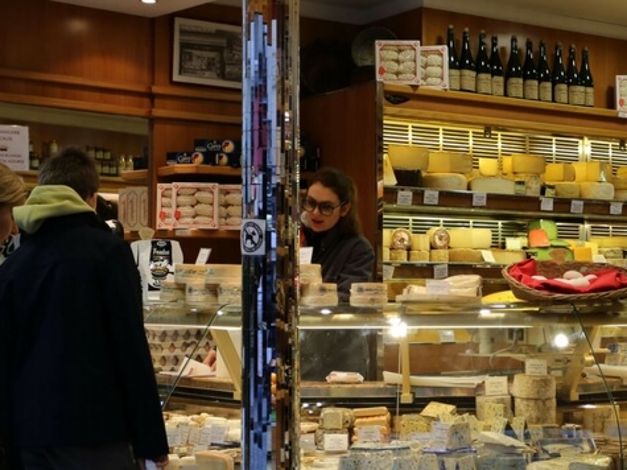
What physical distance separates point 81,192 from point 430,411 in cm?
153

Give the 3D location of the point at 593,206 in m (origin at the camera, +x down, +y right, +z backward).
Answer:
(-0.20, 2.00, -7.96)

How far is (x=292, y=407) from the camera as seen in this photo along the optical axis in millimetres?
3734

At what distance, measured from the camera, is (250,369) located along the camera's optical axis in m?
3.74

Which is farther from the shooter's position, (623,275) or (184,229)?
(184,229)

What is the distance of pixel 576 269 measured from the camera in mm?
4085

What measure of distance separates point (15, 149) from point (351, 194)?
214 centimetres

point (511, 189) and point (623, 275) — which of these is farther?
point (511, 189)

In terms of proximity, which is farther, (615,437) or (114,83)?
(114,83)

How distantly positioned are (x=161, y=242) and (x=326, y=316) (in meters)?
2.52

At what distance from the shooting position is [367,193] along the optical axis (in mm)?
7238

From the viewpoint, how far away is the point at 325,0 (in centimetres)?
795

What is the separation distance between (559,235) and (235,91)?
2.57 m

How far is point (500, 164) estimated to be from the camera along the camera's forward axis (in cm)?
788

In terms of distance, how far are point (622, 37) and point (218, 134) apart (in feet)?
10.9

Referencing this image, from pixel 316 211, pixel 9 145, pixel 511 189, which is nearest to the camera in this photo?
pixel 316 211

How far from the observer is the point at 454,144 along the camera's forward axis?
26.1 ft

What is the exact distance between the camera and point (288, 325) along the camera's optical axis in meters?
3.75

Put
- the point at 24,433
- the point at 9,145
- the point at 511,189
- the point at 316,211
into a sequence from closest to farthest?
the point at 24,433
the point at 316,211
the point at 9,145
the point at 511,189

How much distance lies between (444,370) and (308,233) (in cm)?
142

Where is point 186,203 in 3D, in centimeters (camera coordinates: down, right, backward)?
(-19, -76, -686)

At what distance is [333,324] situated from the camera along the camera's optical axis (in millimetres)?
4135

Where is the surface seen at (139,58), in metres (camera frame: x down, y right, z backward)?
(-1.07, -1.05, -6.97)
